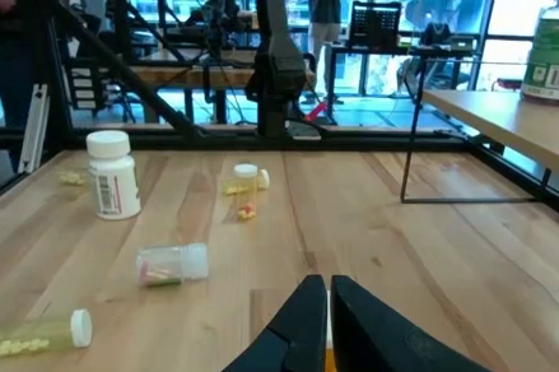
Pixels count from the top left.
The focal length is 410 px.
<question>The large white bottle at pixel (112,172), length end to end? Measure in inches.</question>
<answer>I make the large white bottle at pixel (112,172) about 4.0 in.</answer>
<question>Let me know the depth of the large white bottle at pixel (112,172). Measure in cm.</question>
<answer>Depth: 45.7 cm.</answer>
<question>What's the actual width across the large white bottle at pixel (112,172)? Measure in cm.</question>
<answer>Close to 4.9 cm.</answer>
